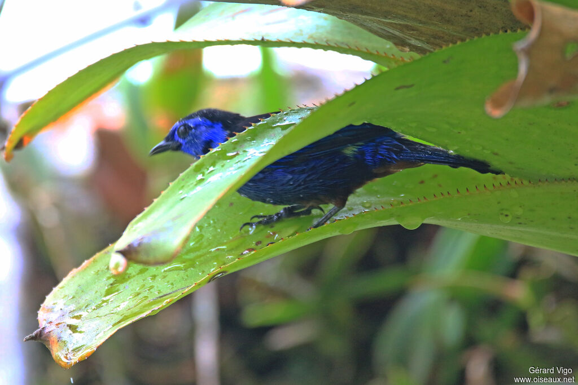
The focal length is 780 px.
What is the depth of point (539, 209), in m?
0.215
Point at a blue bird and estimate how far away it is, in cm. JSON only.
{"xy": [314, 163], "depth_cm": 29.9}
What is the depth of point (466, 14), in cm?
20.8
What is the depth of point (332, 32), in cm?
23.9
